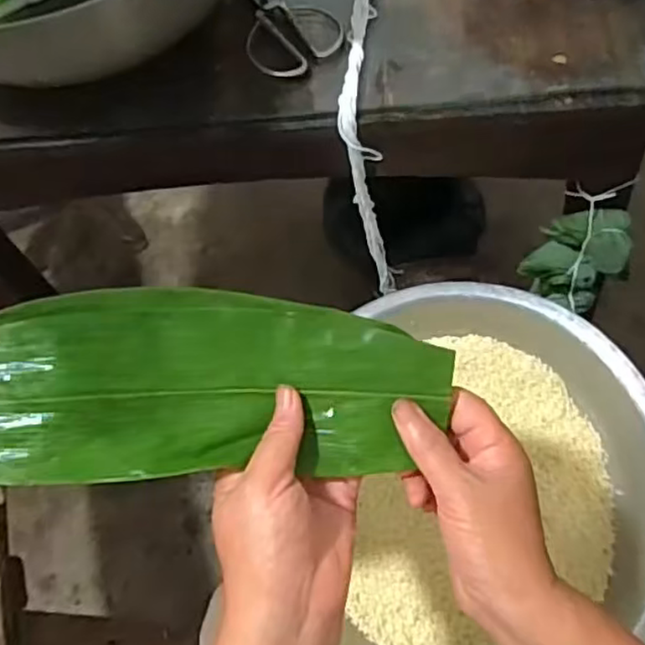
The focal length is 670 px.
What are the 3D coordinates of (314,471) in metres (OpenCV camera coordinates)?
(-0.003, 0.083, 0.395)

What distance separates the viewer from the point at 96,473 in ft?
1.227

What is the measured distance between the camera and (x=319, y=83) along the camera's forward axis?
52.0 centimetres

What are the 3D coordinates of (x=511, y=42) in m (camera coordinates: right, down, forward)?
(0.156, -0.231, 0.517)

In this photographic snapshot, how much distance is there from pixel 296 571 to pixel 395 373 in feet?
0.386

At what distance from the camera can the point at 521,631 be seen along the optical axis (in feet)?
1.142

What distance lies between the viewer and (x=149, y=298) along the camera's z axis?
400mm

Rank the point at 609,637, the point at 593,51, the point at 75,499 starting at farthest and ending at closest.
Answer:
the point at 75,499
the point at 593,51
the point at 609,637

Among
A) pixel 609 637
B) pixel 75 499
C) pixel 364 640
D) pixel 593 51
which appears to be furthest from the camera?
pixel 75 499

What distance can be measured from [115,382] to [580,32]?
0.439 m

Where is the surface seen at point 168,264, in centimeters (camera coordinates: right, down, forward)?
(-32.4, -13.0, 147.3)

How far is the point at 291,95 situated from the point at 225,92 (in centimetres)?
5.8

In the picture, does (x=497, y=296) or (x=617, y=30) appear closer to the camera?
(x=617, y=30)

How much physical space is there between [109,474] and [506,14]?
458 mm

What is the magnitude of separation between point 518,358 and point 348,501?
332 millimetres

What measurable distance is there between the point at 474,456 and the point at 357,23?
357mm

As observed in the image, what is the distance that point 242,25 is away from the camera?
1.825 feet

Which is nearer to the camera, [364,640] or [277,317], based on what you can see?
[277,317]

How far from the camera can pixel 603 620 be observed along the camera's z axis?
351mm

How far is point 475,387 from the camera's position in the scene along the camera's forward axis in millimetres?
670

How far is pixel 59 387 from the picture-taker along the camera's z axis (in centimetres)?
38.2

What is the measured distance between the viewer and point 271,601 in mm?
346
